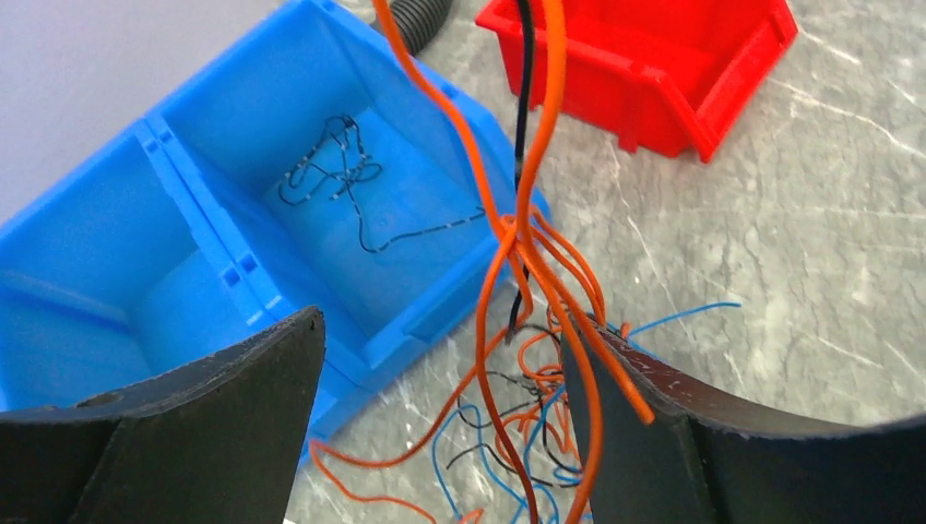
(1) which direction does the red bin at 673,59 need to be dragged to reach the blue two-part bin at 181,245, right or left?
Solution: left
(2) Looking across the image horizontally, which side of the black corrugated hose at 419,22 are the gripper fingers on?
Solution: right
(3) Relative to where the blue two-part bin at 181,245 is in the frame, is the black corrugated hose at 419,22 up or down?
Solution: up
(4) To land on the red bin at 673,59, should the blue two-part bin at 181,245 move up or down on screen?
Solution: up
